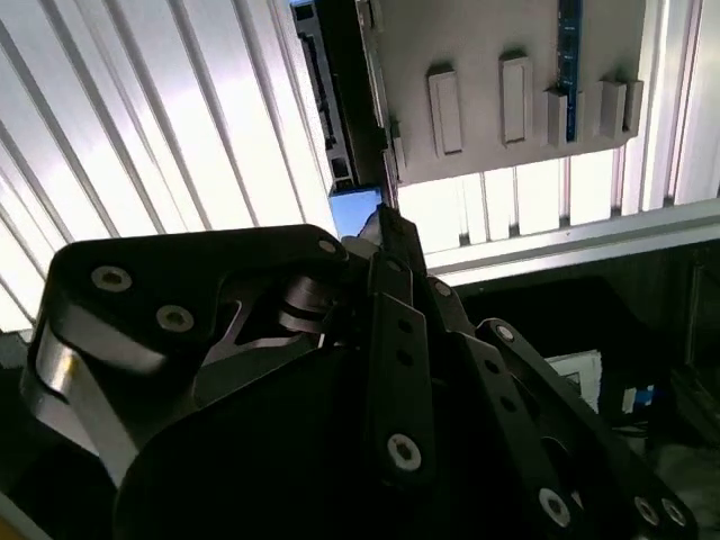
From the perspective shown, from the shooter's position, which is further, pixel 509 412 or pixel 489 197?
pixel 489 197

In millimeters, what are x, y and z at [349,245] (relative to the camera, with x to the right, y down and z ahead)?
(-3, -7, 142)

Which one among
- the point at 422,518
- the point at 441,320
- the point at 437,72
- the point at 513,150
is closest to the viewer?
the point at 422,518

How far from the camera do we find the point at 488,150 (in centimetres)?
31.3

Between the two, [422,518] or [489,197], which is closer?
[422,518]

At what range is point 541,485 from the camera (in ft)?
0.23

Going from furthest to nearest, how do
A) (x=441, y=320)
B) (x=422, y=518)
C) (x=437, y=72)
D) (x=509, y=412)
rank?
(x=437, y=72) > (x=441, y=320) > (x=509, y=412) > (x=422, y=518)

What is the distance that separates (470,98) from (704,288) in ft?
3.81

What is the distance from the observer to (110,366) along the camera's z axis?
0.07 metres

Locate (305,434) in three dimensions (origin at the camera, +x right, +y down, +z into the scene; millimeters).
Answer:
(-8, 27, 70)

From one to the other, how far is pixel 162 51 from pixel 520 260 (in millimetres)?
308

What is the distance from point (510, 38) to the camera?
0.28 metres

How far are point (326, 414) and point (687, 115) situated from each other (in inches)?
13.90

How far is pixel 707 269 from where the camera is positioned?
1103mm

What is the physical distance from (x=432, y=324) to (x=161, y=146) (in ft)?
0.93

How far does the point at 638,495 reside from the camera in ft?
0.28

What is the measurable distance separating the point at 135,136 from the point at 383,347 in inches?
12.12

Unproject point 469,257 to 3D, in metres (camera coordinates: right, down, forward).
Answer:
(0.092, -0.008, 0.368)

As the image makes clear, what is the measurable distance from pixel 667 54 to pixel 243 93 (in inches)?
11.06

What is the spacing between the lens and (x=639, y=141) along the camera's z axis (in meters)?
0.32

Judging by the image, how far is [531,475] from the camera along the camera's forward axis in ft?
0.23

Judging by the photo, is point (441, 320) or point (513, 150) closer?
point (441, 320)

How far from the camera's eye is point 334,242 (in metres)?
0.12
